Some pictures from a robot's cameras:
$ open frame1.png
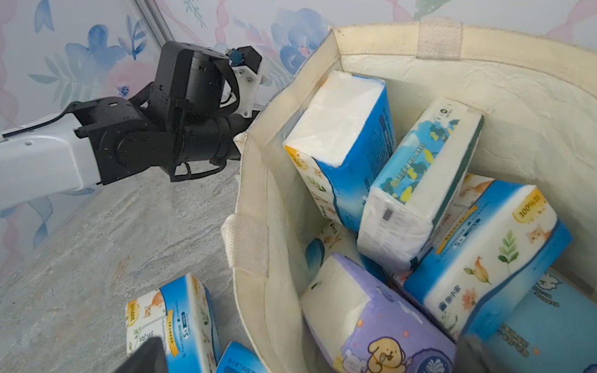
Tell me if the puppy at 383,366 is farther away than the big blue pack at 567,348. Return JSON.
{"result": false}
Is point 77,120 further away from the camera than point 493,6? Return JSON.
{"result": false}
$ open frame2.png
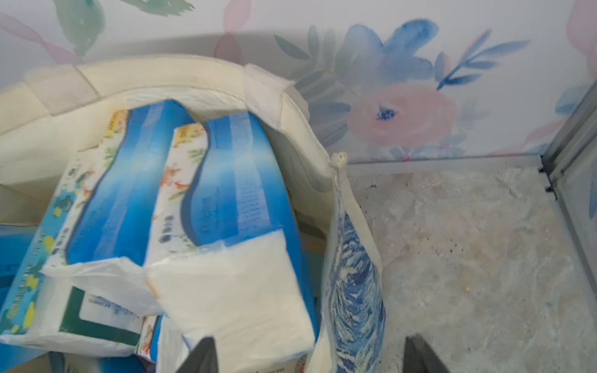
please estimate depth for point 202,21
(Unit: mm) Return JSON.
{"result_mm": 362}
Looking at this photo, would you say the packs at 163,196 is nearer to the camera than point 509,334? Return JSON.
{"result": true}
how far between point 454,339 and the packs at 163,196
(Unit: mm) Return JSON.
{"result_mm": 367}
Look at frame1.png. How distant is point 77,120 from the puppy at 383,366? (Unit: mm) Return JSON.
{"result_mm": 329}
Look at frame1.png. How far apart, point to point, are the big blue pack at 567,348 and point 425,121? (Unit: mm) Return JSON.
{"result_mm": 212}
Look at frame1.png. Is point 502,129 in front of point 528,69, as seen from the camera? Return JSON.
{"result": false}
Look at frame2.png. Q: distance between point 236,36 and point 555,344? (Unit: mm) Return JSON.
{"result_mm": 475}
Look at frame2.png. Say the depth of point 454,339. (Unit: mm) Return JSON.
{"result_mm": 412}
